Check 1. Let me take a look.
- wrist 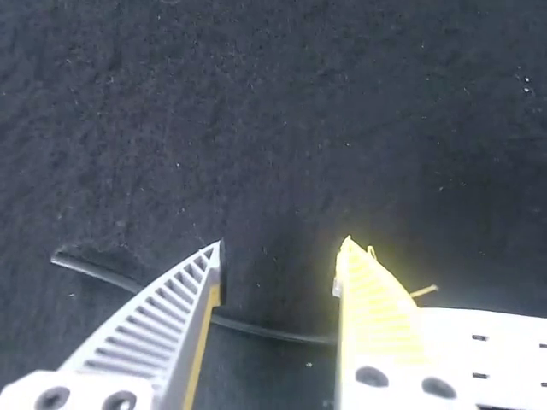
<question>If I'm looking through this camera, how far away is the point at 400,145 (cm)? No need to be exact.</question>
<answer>17</answer>
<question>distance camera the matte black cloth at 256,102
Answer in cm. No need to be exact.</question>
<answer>18</answer>
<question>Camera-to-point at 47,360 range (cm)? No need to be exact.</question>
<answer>15</answer>
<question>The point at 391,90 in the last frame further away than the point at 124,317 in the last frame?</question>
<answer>yes</answer>
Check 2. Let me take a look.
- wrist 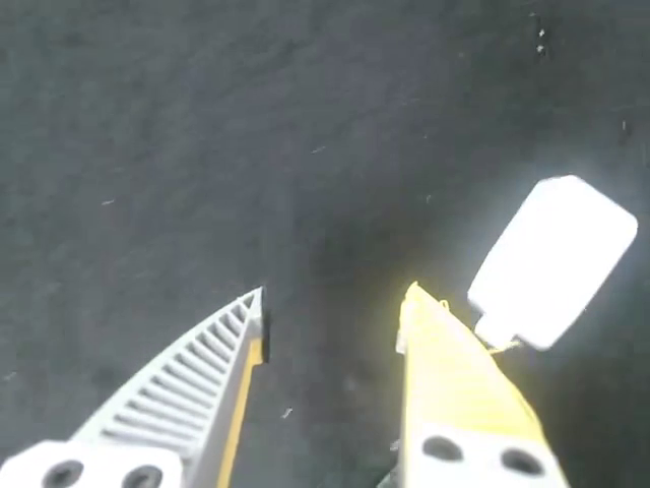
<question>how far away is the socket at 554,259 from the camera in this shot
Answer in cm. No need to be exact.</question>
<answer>15</answer>
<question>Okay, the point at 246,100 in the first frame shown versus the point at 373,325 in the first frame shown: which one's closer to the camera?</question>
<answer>point at 373,325 in the first frame shown</answer>
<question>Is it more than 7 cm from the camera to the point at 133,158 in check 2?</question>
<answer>yes</answer>
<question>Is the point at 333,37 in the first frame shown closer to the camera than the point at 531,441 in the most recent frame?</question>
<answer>no</answer>
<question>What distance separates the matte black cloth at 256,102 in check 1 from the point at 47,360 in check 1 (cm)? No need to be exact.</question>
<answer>14</answer>
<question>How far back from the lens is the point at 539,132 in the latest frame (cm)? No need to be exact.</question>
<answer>17</answer>
